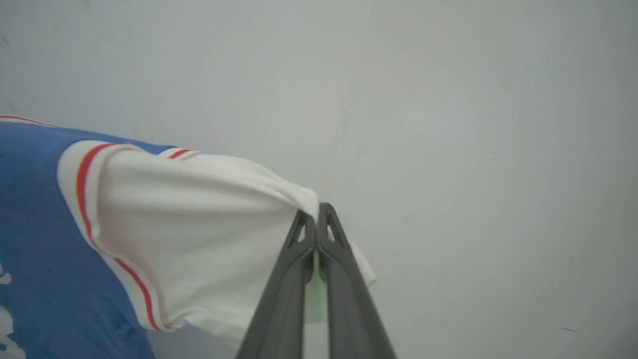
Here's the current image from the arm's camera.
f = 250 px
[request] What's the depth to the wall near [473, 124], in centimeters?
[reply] ~36.2 cm.
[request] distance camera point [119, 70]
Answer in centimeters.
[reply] ~36.2 cm.
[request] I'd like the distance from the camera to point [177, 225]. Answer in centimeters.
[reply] ~12.2 cm.
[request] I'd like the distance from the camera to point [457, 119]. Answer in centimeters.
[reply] ~36.3 cm.
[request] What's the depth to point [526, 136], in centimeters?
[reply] ~35.7 cm.
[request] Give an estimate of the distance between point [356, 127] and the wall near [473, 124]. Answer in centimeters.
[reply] ~17.4 cm.
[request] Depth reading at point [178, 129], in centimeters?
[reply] ~37.3 cm.
